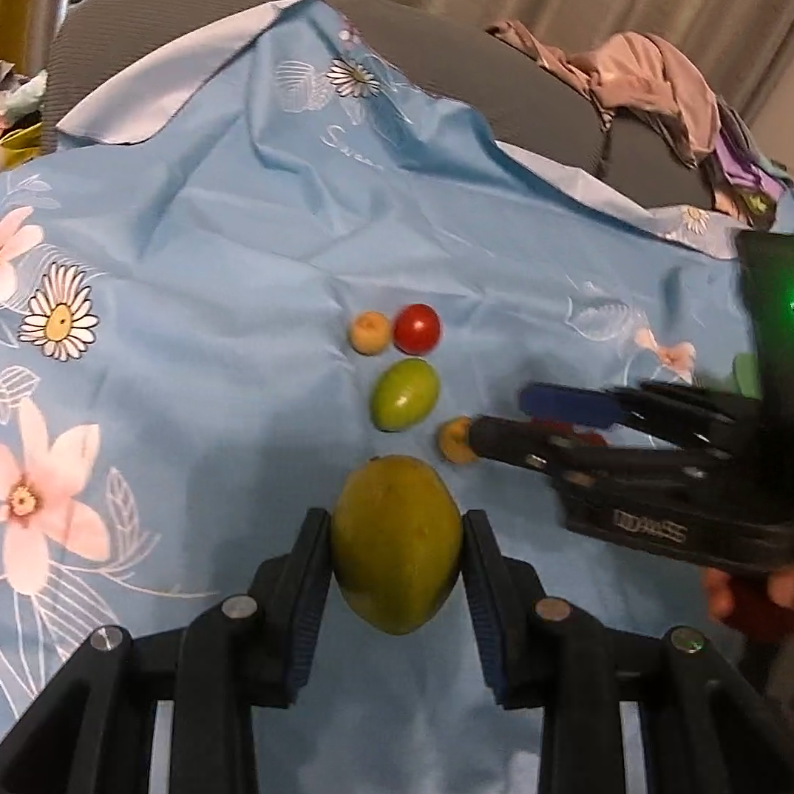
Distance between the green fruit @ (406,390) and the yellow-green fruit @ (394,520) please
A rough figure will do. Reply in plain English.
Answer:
distance from the green fruit @ (406,390) to the yellow-green fruit @ (394,520) is roughly 0.14 m
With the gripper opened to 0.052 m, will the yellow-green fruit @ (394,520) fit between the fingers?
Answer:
yes
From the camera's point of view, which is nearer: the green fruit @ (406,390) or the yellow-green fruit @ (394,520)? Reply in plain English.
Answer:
Between the yellow-green fruit @ (394,520) and the green fruit @ (406,390), the nearer to the camera turns out to be the yellow-green fruit.
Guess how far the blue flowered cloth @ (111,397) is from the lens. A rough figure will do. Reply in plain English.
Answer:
The range from the camera to the blue flowered cloth @ (111,397) is 0.20 m.
